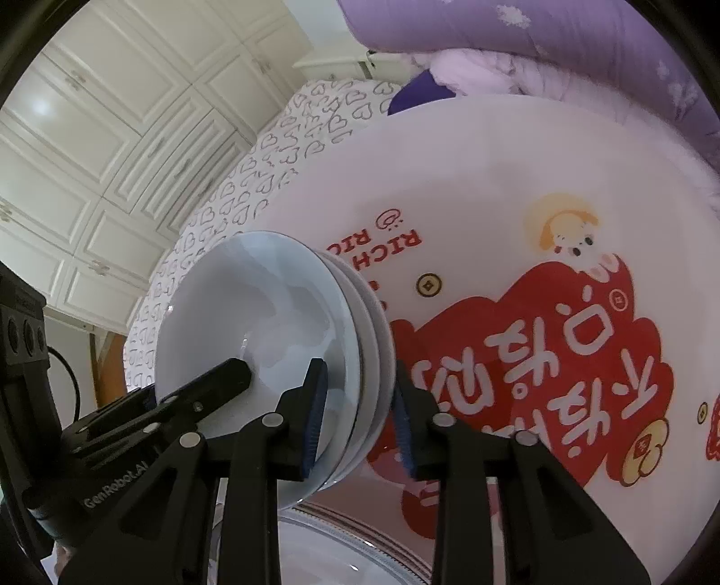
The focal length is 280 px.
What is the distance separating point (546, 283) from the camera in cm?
14.4

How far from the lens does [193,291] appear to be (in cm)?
12.6

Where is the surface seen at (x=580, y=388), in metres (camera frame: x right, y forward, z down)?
(0.131, 0.115, 0.054)

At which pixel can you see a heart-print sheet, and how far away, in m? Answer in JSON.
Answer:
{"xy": [251, 180], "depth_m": 0.994}

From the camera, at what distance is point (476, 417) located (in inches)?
5.39

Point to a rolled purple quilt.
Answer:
(540, 35)

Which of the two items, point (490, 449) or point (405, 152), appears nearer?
point (490, 449)

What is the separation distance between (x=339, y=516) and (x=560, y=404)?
0.453ft

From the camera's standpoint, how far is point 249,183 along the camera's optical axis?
0.993 meters

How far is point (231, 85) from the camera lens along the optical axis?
1083 mm

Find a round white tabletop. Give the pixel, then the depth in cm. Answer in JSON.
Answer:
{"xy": [518, 180], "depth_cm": 17.1}

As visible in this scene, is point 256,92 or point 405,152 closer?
point 405,152

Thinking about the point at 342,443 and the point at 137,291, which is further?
the point at 137,291

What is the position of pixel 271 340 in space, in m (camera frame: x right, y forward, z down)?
(-0.042, 0.134, 0.023)

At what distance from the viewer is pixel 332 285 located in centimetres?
9.3

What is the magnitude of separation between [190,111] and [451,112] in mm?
1490

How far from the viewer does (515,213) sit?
165mm

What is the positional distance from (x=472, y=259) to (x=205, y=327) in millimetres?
165

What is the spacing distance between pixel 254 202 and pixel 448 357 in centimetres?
96.5

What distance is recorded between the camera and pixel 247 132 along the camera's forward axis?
133.1cm
